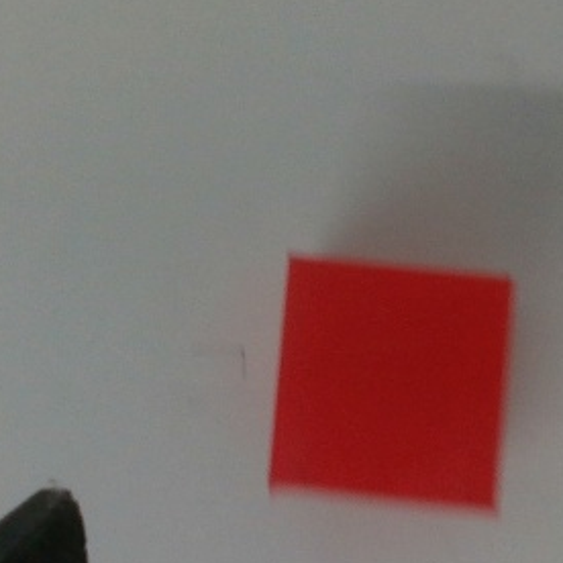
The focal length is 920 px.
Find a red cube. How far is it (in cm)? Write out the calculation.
Location: (390, 384)
Opposite edges: (381, 495), (402, 267)
Size in pixels = sqrt((402 - 381)^2 + (495 - 267)^2) = 229 px
True size ≈ 5.0 cm
Distance from the camera = focal length * true size / size in pixels = 920 * 5.0 / 229 = 20.1 cm
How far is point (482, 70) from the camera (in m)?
0.248
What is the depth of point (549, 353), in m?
0.243
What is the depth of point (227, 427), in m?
0.247
